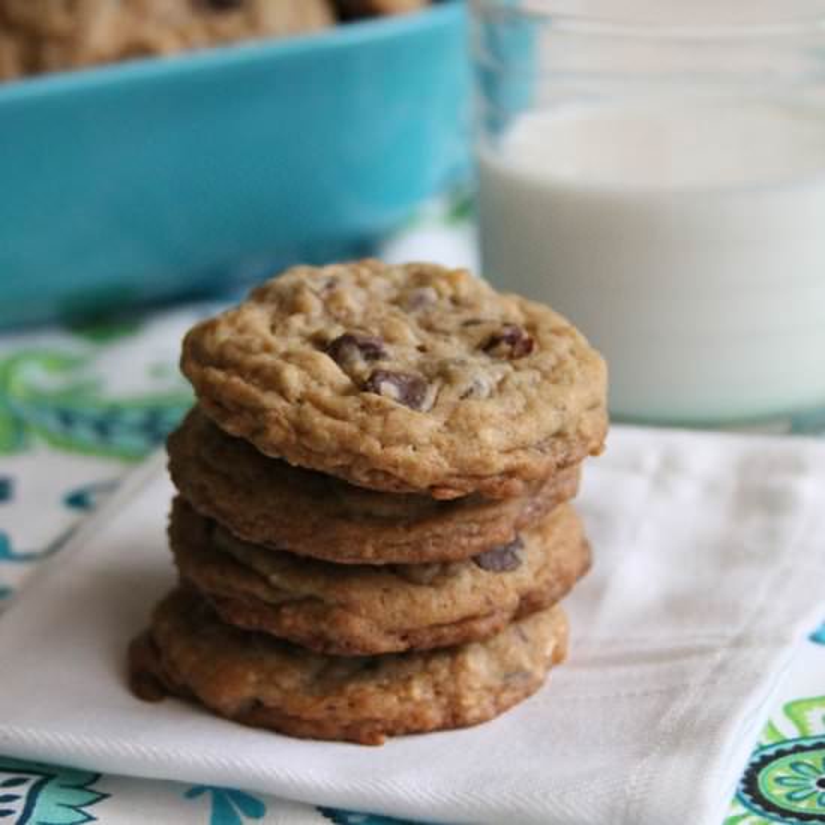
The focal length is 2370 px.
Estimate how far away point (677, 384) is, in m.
0.558
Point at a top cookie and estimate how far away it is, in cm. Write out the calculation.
Pixel: (401, 378)
Edges: (185, 348), (605, 405)
Span in the image = √((605 - 185)² + (405 - 348)²) = 424 px
Real span ≈ 7.4 cm
Distance from the camera = focal length · real span / span in the image = 2370 · 7.4 / 424 = 41.4 cm
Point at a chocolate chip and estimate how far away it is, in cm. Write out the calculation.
Pixel: (398, 387)
Edges: (368, 378), (426, 395)
Span in the image = √((426 - 368)² + (395 - 378)²) = 60 px
Real span ≈ 1.1 cm
Distance from the camera = focal length · real span / span in the image = 2370 · 1.1 / 60 = 43.5 cm
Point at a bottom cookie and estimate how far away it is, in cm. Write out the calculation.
Pixel: (336, 680)
Edges: (129, 668), (540, 683)
Span in the image = √((540 - 129)² + (683 - 668)²) = 411 px
Real span ≈ 7.3 cm
Distance from the camera = focal length · real span / span in the image = 2370 · 7.3 / 411 = 42.1 cm
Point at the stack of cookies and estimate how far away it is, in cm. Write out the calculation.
Pixel: (374, 504)
Edges: (261, 725), (482, 284)
Span in the image = √((482 - 261)² + (725 - 284)²) = 493 px
Real span ≈ 8.7 cm
Distance from the camera = focal length · real span / span in the image = 2370 · 8.7 / 493 = 41.8 cm
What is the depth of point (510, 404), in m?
0.411
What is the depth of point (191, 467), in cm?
42.5
